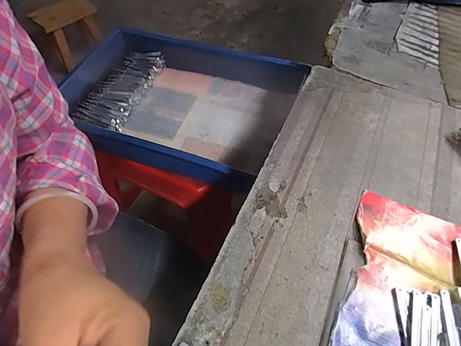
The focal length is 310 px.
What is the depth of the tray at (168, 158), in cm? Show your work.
Opposite edges: (59, 86), (310, 68)
True size ≈ 47.5 cm
Size in pixels = sqrt((310 - 59)^2 + (86 - 68)^2) = 252 px
Distance from the camera = focal length * true size / size in pixels = 310 * 47.5 / 252 = 58.4 cm
